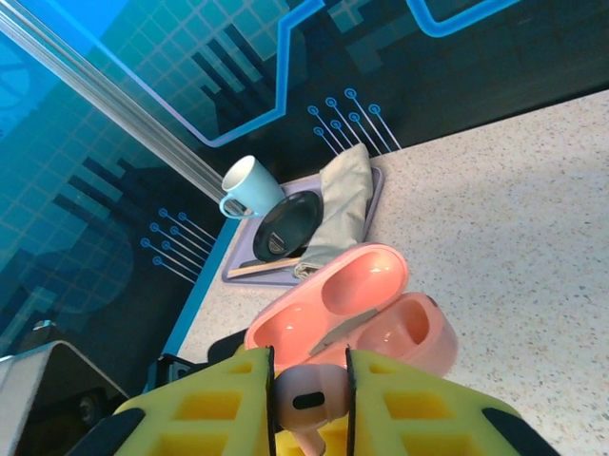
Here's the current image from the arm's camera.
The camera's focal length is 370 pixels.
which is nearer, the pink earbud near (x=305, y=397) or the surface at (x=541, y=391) the pink earbud near (x=305, y=397)
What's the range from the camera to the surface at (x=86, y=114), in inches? 26.9 in
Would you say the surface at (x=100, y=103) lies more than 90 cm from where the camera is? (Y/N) N
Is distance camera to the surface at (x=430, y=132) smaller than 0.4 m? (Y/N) N
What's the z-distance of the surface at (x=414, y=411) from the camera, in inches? 2.8 in
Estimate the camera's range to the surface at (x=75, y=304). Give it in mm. 633 mm
